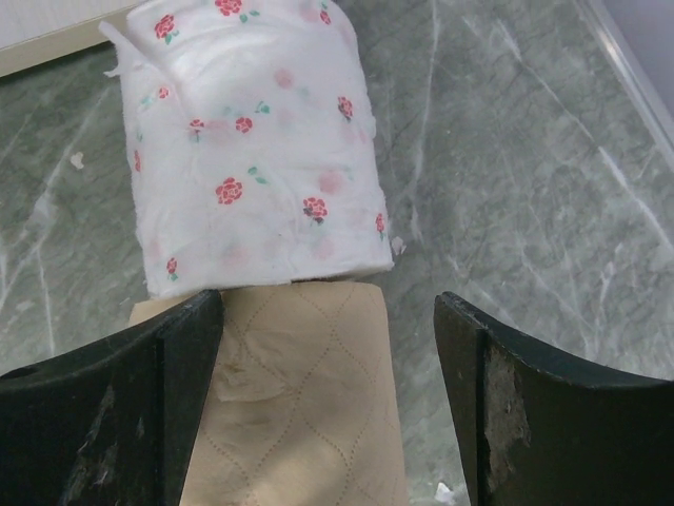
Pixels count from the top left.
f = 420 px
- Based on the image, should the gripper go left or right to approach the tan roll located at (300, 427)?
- Left.
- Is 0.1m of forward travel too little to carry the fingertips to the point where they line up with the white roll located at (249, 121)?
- No.
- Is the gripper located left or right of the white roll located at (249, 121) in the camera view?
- Right.
